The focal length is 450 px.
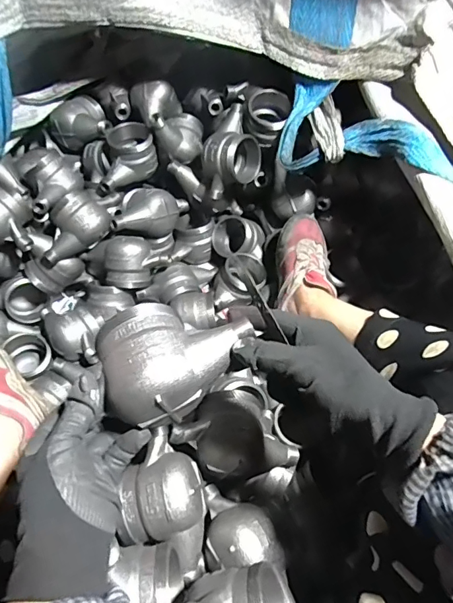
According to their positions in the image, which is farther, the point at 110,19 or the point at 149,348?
the point at 110,19

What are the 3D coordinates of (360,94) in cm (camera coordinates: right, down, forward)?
(21.2, -32.9, 71.8)

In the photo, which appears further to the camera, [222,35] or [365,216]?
[365,216]

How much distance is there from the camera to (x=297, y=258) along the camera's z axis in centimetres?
70.1

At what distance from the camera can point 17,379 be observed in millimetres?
655

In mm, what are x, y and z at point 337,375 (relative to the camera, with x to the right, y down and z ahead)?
(80, 53, 324)

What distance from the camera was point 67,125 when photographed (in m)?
0.808

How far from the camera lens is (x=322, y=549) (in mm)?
510

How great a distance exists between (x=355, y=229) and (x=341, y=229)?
2.5 cm

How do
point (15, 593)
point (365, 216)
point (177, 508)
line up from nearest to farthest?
1. point (15, 593)
2. point (177, 508)
3. point (365, 216)

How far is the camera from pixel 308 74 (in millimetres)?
722

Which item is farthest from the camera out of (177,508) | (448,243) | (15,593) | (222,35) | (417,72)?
(222,35)

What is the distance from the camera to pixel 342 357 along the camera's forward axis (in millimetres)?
337

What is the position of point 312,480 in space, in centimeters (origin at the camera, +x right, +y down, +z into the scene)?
(11.1, 23.3, 58.9)

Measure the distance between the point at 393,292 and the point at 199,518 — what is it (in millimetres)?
524

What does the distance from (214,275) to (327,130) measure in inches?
12.49

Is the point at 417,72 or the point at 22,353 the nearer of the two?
the point at 417,72

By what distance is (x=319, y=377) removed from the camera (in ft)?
1.071

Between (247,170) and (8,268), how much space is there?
0.445 m

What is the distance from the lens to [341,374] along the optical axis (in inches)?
12.79

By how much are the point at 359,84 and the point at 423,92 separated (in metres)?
0.118

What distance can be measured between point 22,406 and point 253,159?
530 millimetres

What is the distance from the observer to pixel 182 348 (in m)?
0.356
